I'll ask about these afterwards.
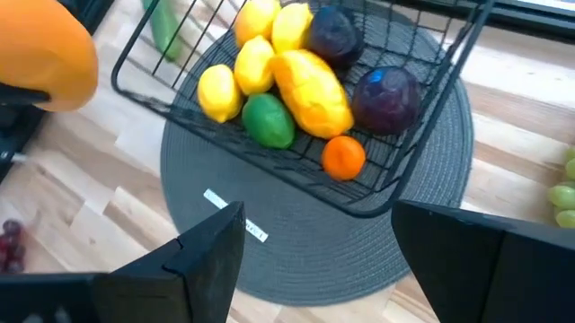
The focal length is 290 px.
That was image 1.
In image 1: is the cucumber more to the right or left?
left
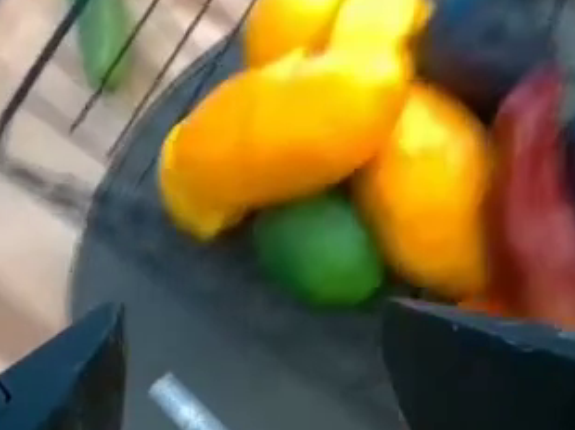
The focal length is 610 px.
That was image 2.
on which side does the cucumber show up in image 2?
left
